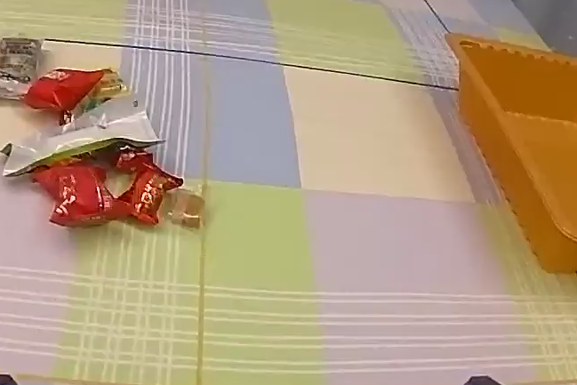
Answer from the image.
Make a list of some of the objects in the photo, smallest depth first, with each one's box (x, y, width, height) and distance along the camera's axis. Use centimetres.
1. red snack packet: [32, 163, 92, 63]; 40.6 cm
2. red snack packet: [116, 152, 67, 74]; 43.5 cm
3. red snack packet: [113, 148, 45, 24]; 45.6 cm
4. silver green snack packet: [1, 96, 159, 81]; 46.6 cm
5. red snack packet: [22, 68, 86, 47]; 48.3 cm

